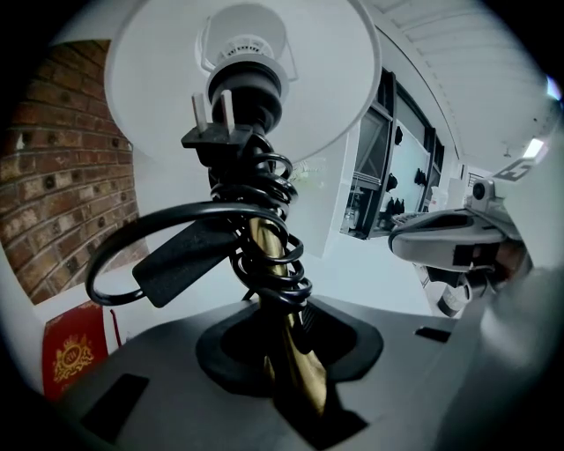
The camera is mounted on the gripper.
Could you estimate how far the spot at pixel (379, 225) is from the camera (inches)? It's roughly 72.3 in from the lens.
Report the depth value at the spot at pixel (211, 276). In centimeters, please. Roughly 27.7 cm.
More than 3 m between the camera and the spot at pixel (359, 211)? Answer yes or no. no
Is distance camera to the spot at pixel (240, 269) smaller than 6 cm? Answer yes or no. no
